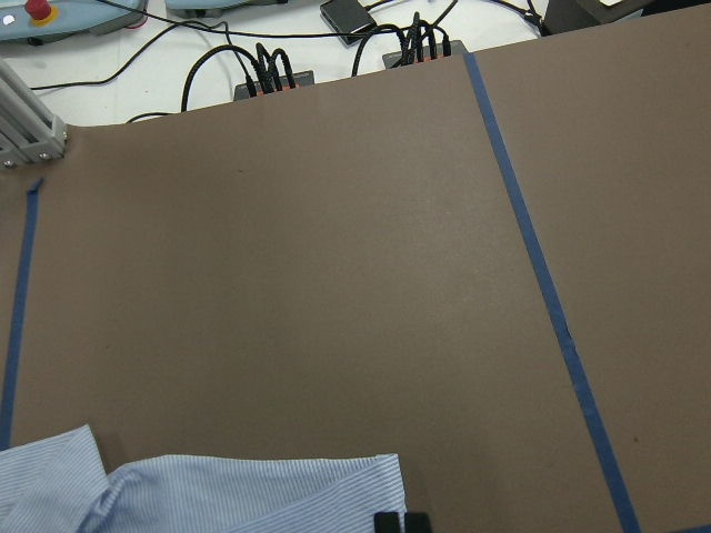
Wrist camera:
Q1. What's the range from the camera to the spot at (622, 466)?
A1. Roughly 31 centimeters from the viewpoint.

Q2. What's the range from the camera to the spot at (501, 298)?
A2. Roughly 36 centimeters from the viewpoint.

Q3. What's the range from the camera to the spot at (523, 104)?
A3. Roughly 43 centimeters from the viewpoint.

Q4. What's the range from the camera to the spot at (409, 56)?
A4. Roughly 55 centimeters from the viewpoint.

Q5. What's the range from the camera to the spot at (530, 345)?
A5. Roughly 35 centimeters from the viewpoint.

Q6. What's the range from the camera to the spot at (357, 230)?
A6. Roughly 40 centimeters from the viewpoint.

